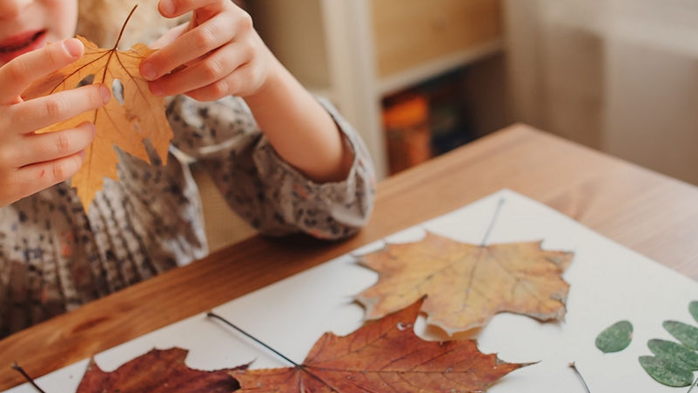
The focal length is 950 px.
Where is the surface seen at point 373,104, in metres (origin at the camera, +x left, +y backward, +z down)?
(-0.05, -1.92, -0.19)

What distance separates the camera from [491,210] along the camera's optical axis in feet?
2.81

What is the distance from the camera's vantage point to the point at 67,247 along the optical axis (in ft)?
3.20

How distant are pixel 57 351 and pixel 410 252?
30 centimetres

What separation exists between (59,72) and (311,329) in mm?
263

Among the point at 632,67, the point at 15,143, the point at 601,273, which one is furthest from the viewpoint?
the point at 632,67

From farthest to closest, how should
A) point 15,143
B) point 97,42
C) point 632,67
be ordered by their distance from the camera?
point 632,67 > point 97,42 > point 15,143

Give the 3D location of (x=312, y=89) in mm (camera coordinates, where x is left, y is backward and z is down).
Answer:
(75, -1898, -215)

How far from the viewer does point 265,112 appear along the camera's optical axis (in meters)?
0.83

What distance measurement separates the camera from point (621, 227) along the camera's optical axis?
2.67 feet

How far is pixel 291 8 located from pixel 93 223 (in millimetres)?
999

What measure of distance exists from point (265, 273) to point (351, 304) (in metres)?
0.11

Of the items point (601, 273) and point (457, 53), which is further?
point (457, 53)

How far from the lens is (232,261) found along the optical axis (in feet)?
2.76

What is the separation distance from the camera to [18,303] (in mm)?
962

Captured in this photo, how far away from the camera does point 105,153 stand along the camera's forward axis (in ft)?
2.24

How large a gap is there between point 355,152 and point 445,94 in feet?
4.82

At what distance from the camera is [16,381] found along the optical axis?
2.35 feet

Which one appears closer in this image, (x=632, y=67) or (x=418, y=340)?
(x=418, y=340)

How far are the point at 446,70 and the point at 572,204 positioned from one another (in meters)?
1.41

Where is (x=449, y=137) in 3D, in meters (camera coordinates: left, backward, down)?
(-0.25, -2.32, -0.14)

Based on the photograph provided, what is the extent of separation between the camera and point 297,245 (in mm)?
854

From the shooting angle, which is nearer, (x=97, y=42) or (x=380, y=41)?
(x=97, y=42)
